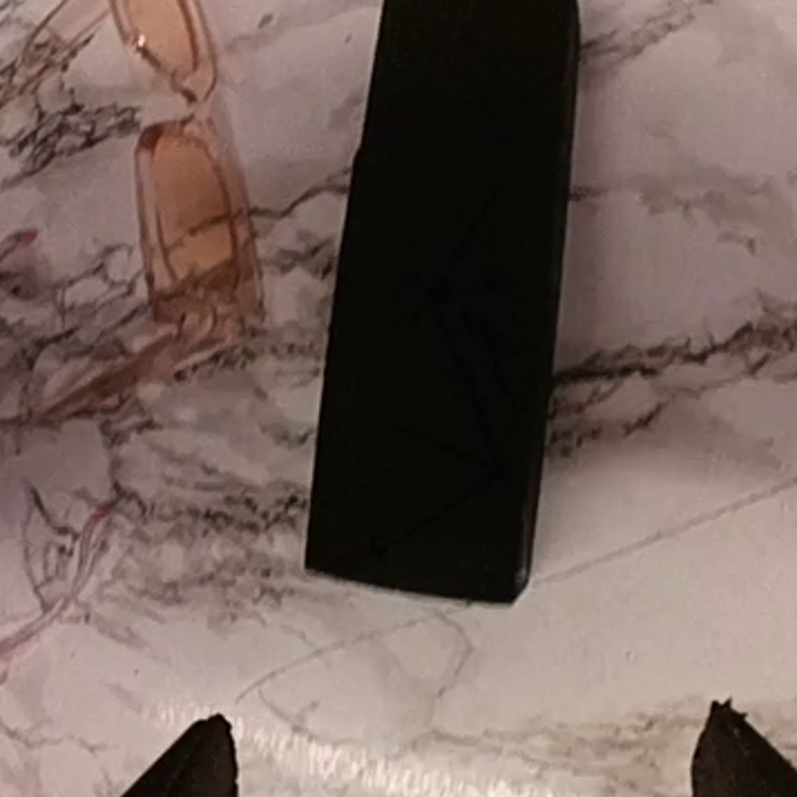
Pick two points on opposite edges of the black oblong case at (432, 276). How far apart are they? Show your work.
True span ~ 5.6 cm
Opposite edges: (341, 266), (558, 290)
Apparent span = sqrt((558 - 341)**2 + (290 - 266)**2) = 218 px
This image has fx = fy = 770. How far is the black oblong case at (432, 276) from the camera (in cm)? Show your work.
Distance = focal length * true span / apparent span = 770 * 5.6 / 218 = 19.8 cm
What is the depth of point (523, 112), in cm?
18.5
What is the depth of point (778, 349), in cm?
19.2
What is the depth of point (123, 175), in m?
0.246
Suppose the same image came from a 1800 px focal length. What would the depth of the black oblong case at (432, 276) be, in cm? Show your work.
Distance = focal length * true span / apparent span = 1800 * 5.6 / 218 = 46.2 cm
